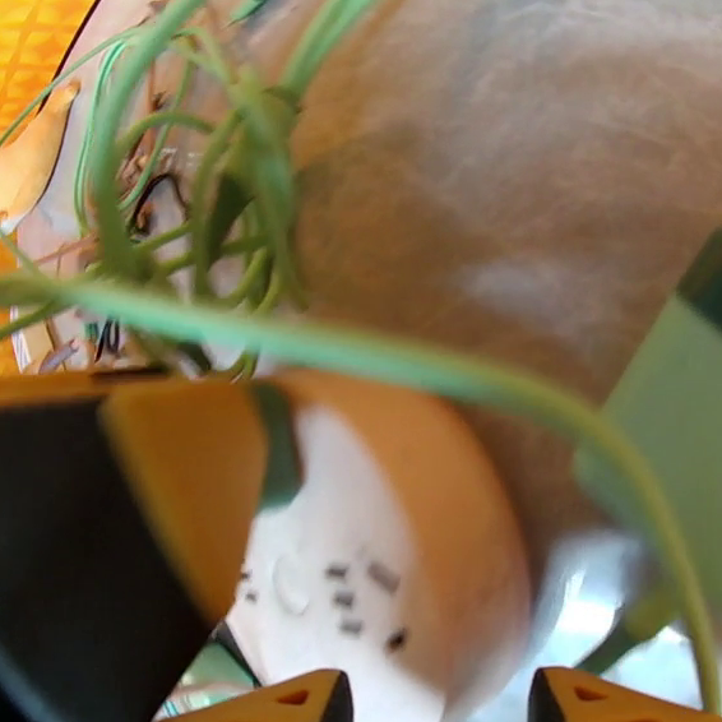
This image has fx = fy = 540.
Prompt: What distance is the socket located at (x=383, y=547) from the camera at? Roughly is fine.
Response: Approx. 10 cm

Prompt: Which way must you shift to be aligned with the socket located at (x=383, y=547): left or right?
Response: Left

